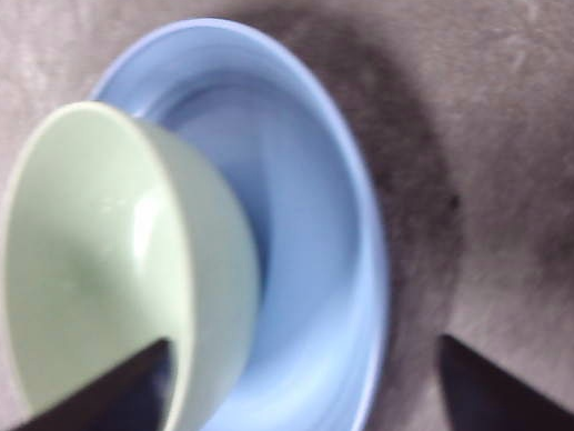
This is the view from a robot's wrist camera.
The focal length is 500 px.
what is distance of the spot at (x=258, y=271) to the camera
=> 7.3 inches
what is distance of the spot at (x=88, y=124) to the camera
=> 7.6 inches
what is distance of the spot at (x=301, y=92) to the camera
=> 6.6 inches
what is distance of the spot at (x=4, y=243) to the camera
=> 8.9 inches
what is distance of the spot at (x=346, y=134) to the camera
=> 5.7 inches
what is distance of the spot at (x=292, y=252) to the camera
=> 7.5 inches
